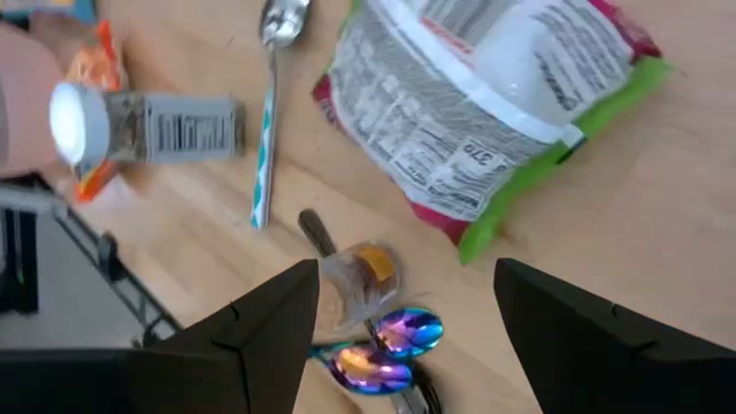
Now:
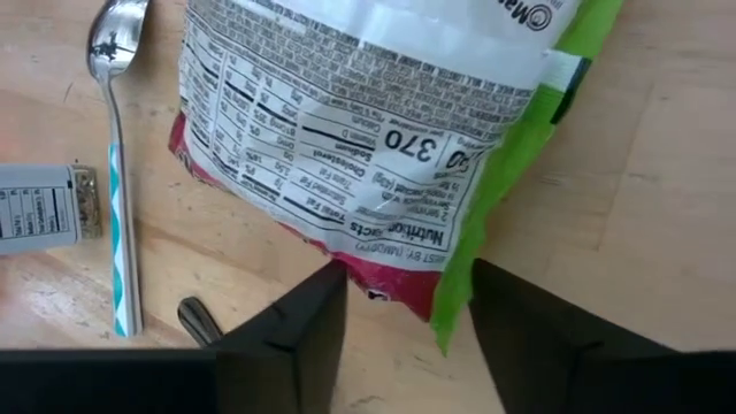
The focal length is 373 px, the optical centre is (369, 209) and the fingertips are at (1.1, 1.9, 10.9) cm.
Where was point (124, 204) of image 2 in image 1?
[271, 137]
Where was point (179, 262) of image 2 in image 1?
[304, 185]
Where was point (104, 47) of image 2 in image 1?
[273, 20]
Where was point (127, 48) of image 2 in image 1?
[291, 25]
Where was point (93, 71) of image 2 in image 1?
[261, 36]
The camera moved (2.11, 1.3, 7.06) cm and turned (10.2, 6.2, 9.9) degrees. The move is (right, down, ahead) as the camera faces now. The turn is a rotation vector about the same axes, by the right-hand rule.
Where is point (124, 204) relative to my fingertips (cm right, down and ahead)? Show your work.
Same point in image 1: (271, 137)
Lens distortion: small
Without the rotation = (271, 137) rotated by (-10.2, -6.2, -9.9) degrees = (223, 224)
Disparity in x = 223 - 124 = 99 px
Pixels from centre = 223 - 369 = -146 px
Depth = (focal length · move right - pixels from centre · move ahead) / disparity = (373 · 2.11 - (-146) · 7.06) / 99 = (787.03 - (-1030.76)) / 99 = 1817.79 / 99 = 18.4 cm
Right of the camera = (x - centre x) · depth / focal length = (124 - 369) · 18.4 / 373 = -12.1 cm
Down from the camera = (y - centre y) · depth / focal length = (204 - 209) · 18.4 / 373 = -0.2 cm
From the fingertips = (right, down, depth) - fingertips = (-12.1, -0.2, 18.4) - (1.1, 1.9, 10.9) = (-13.2, -2.1, 7.5) cm
Between the fingers? no
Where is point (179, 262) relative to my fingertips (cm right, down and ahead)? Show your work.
Same point in image 1: (304, 185)
Lens distortion: small
Without the rotation = (304, 185) rotated by (-10.2, -6.2, -9.9) degrees = (263, 267)
Disparity in x = 263 - 179 = 84 px
Pixels from centre = 263 - 369 = -106 px
Depth = (focal length · move right - pixels from centre · move ahead) / disparity = (373 · 2.11 - (-106) · 7.06) / 84 = (787.03 - (-748.36)) / 84 = 1535.39 / 84 = 18.3 cm
Right of the camera = (x - centre x) · depth / focal length = (179 - 369) · 18.3 / 373 = -9.3 cm
Down from the camera = (y - centre y) · depth / focal length = (262 - 209) · 18.3 / 373 = 2.6 cm
From the fingertips = (right, down, depth) - fingertips = (-9.3, 2.6, 18.3) - (1.1, 1.9, 10.9) = (-10.4, 0.7, 7.4) cm
Between the fingers? no
